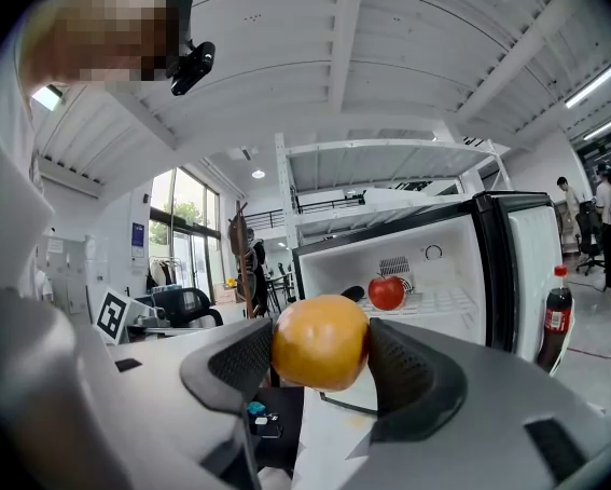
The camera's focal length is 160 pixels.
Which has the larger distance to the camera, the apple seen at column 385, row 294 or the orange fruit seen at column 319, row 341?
the apple
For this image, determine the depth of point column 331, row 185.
140.0 centimeters
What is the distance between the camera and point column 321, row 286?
45.2 centimeters
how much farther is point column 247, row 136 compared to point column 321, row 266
101.7 centimeters
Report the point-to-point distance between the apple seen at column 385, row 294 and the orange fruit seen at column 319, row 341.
28.0 centimeters
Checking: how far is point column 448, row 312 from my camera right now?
21.5 centimeters
